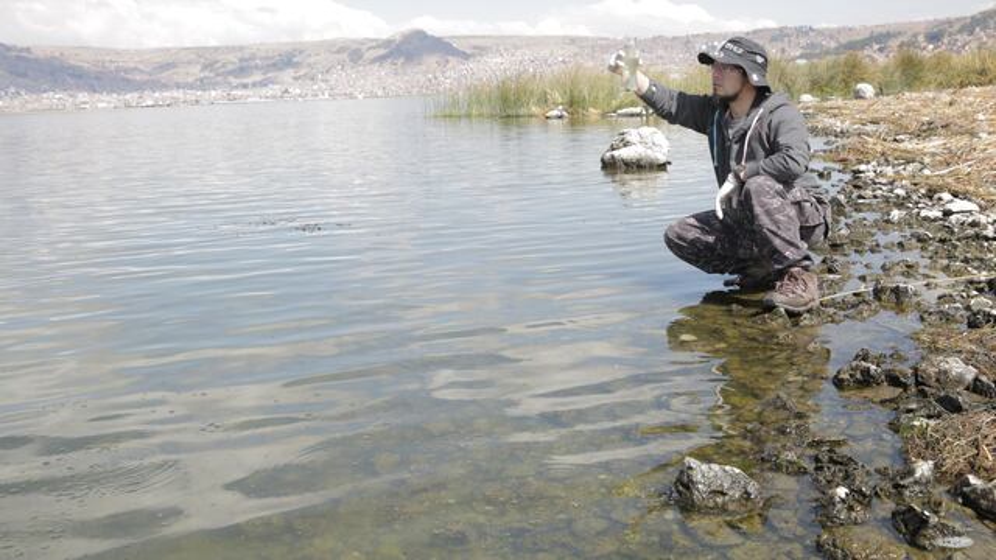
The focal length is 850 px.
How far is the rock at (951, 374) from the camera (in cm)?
453.1
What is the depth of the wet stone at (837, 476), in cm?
354.5
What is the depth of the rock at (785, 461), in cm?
371.7
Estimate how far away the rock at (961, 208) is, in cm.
970.3
